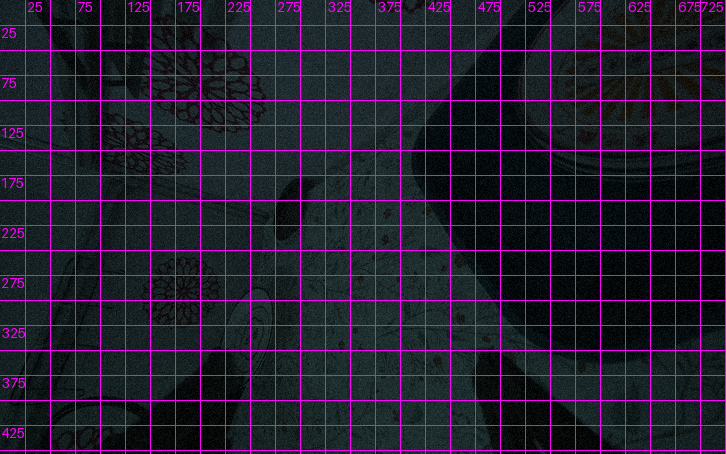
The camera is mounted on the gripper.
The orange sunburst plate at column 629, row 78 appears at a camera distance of 19 centimetres.
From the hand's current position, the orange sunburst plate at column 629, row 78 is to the right.
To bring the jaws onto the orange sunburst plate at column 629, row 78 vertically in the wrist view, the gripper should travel 9 centimetres up.
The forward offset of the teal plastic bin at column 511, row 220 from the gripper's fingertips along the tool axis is 17 centimetres.
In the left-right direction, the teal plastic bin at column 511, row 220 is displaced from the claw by 16 centimetres right.
